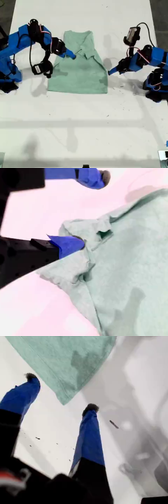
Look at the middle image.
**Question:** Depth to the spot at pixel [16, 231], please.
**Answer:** The spot at pixel [16, 231] sits about 40 cm away.

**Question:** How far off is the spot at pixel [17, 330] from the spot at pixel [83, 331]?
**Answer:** roughly 15 cm

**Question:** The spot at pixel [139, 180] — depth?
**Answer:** It's 23 cm away.

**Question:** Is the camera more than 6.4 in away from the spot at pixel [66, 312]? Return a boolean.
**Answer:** True

